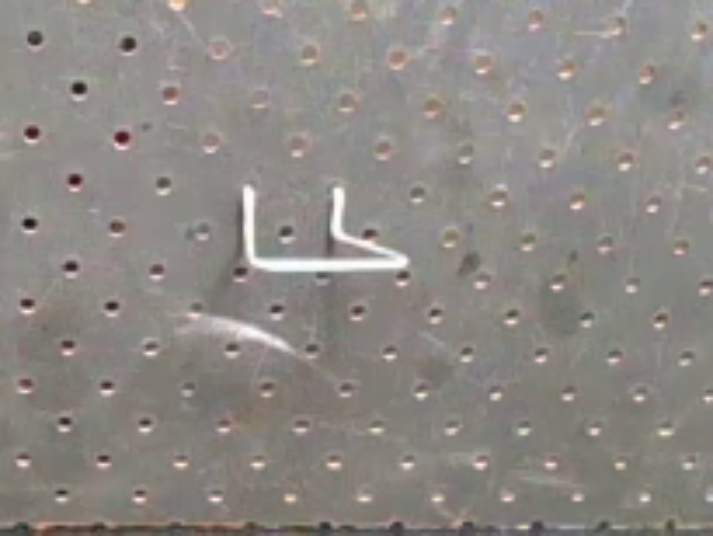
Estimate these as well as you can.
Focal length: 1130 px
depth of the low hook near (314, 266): 14 in
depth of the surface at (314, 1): 13 in
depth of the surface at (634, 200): 15 in
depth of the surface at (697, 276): 16 in
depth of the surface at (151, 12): 13 in
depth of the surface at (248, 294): 14 in
